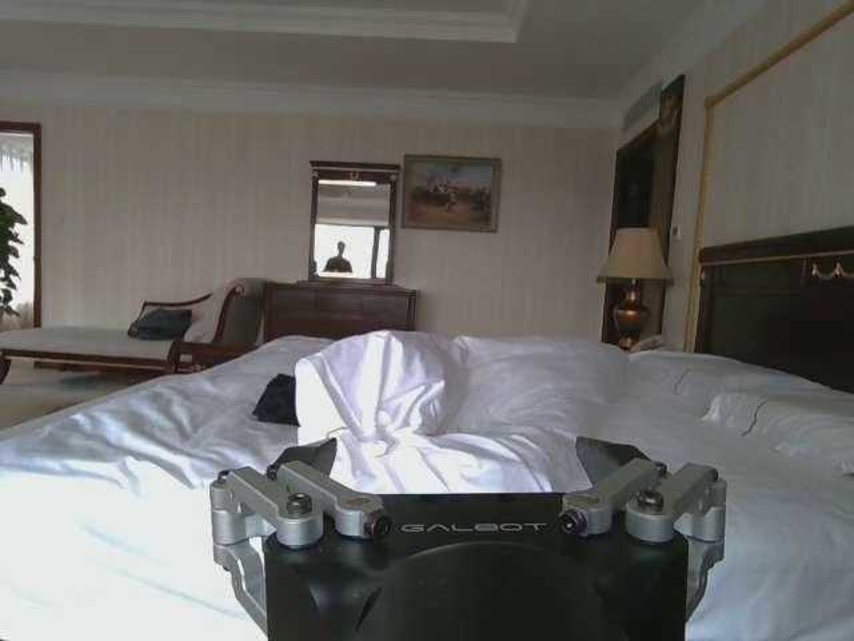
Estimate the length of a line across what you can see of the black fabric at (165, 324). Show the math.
Real span: about 42.9 cm
Edge pixels: (132, 324), (190, 324)
Span in pixels = 190 - 132 = 58 px
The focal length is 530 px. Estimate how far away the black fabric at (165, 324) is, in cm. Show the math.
Distance from the camera = focal length * real span / span in pixels = 530 * 42.9 / 58 = 392.0 cm
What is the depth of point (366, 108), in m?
4.37
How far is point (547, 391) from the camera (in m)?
1.22
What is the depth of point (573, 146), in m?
4.35
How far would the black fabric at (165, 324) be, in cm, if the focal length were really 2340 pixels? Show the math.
Distance from the camera = focal length * real span / span in pixels = 2340 * 42.9 / 58 = 1730.8 cm
